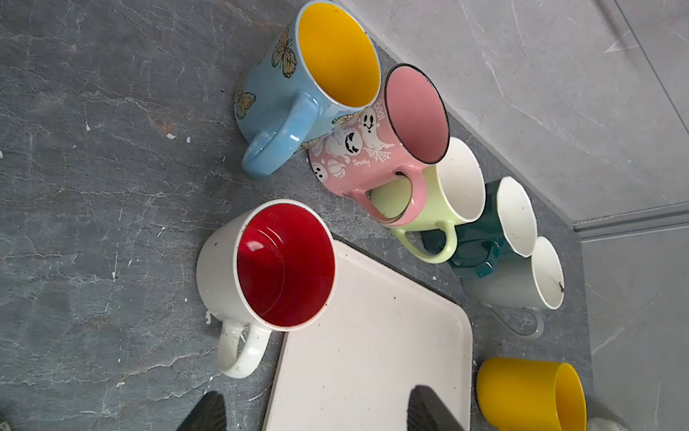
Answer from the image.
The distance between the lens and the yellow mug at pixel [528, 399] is 42.9 cm.
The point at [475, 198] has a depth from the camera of 39.5 cm.
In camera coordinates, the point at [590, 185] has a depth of 75.4 cm.
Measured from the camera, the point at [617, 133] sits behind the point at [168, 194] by 35.5 cm.
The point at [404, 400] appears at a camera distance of 39.2 cm.
